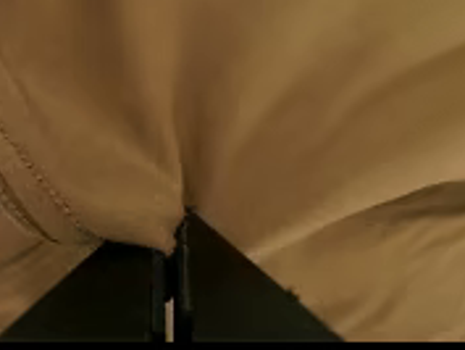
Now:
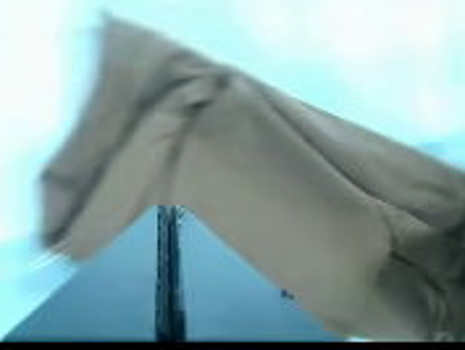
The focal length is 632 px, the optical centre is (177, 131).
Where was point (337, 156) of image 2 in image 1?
out of view
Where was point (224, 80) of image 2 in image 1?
out of view
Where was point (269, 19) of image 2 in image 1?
out of view
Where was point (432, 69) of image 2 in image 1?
out of view
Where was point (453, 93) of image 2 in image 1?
out of view
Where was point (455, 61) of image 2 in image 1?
out of view
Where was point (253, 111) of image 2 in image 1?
out of view
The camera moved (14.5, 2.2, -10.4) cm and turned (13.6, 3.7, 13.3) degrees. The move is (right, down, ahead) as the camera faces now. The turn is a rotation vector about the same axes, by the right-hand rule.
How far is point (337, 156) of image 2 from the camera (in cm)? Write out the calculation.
Same point in image 1: out of view, so can't triangulate
Depth ≈ 45.6 cm
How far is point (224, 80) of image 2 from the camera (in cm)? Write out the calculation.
Same point in image 1: out of view, so can't triangulate
Depth ≈ 43.0 cm
